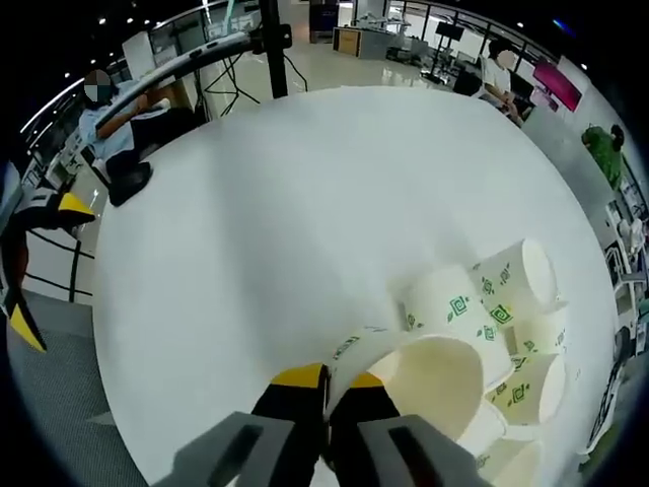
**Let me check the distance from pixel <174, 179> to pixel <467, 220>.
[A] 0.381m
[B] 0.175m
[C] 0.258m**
[A]

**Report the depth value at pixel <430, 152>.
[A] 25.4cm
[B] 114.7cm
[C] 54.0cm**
[A]

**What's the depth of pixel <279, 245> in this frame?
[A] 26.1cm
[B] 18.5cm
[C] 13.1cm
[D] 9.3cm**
[B]

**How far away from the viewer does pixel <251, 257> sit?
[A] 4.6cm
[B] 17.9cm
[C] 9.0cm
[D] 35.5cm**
[B]

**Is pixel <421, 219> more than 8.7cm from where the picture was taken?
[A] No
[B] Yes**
[B]

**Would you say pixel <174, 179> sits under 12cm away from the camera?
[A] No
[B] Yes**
[A]

